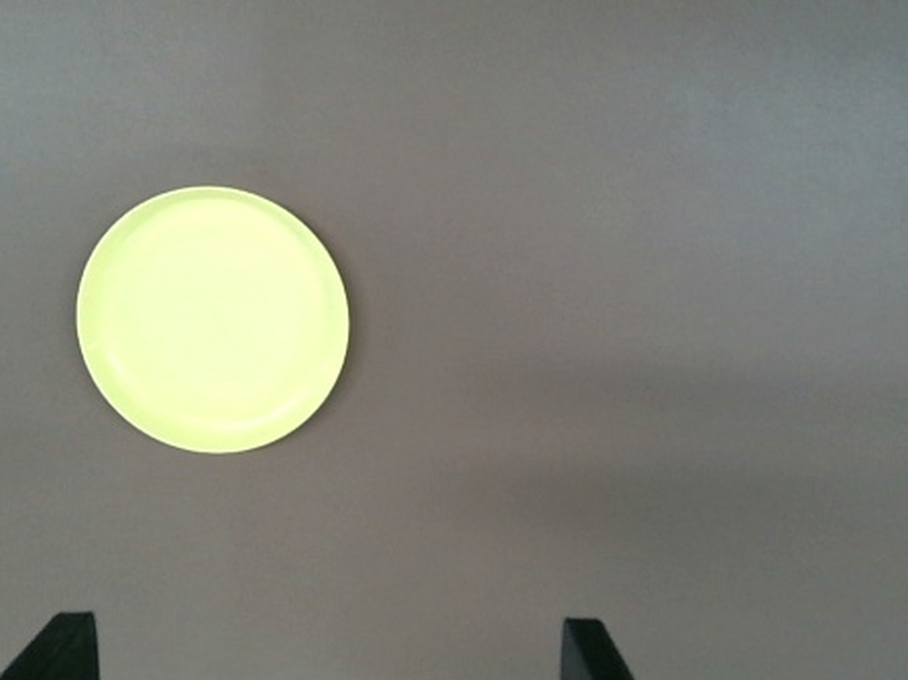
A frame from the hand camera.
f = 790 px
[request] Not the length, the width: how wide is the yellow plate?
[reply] 184 millimetres.
